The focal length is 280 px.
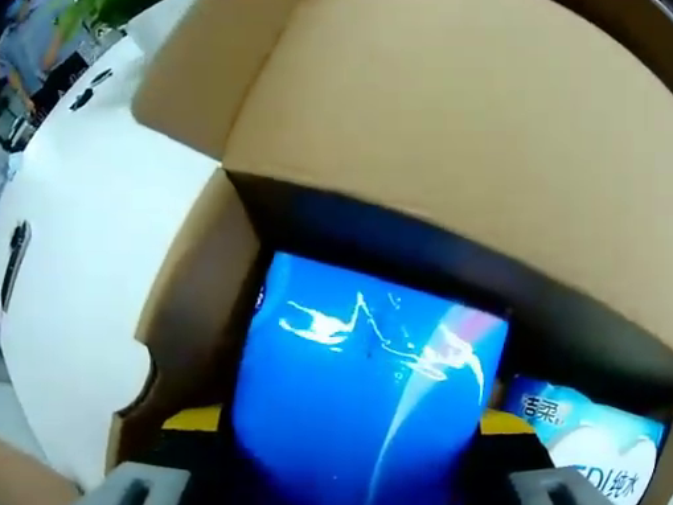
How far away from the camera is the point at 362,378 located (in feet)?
0.256

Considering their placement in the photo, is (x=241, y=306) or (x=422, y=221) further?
(x=241, y=306)

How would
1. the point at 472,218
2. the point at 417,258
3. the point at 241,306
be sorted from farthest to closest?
the point at 241,306, the point at 417,258, the point at 472,218

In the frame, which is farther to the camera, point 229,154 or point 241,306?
point 241,306

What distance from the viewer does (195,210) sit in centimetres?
7.7

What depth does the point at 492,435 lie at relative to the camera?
70 mm

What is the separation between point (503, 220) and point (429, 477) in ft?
0.275

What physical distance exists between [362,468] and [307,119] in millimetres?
109

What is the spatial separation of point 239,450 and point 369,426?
45mm

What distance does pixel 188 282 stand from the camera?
0.079m

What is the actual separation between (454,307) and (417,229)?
0.031 meters

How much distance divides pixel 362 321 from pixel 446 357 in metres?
0.029

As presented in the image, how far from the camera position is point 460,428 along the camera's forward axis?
0.233 feet

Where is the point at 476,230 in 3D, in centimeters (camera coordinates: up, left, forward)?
(0.6, -3.5, 6.3)

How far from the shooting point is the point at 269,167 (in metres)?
0.077

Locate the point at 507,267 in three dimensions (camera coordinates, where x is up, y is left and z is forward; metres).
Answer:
(-0.003, -0.047, 0.066)

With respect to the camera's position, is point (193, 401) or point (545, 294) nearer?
point (545, 294)

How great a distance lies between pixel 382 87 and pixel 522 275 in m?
0.066

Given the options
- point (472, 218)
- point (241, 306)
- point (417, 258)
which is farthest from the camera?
point (241, 306)

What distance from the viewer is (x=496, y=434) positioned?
0.070 metres

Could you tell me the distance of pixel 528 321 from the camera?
0.086 metres

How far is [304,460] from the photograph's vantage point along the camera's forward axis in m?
0.070

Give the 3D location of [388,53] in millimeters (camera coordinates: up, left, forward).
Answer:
(62, -15, 69)
